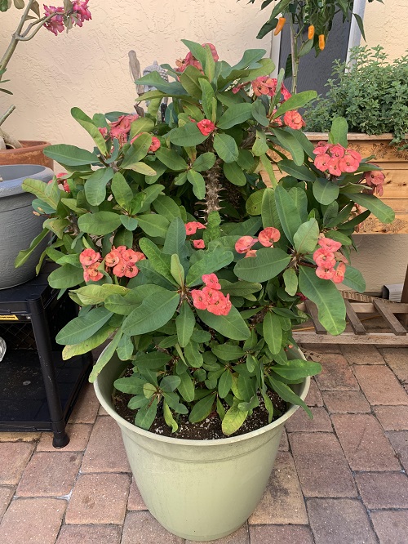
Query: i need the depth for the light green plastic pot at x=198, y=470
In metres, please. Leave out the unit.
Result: 1.18
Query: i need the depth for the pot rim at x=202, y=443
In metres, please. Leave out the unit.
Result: 1.11
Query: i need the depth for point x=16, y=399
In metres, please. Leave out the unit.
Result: 1.62
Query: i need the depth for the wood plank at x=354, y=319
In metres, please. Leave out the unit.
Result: 1.96
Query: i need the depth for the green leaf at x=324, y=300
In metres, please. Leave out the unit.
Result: 0.96
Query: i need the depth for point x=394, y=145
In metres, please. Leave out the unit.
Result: 1.65
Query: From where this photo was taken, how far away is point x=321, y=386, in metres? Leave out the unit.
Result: 1.81
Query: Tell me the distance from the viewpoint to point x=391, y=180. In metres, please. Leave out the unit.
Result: 1.69
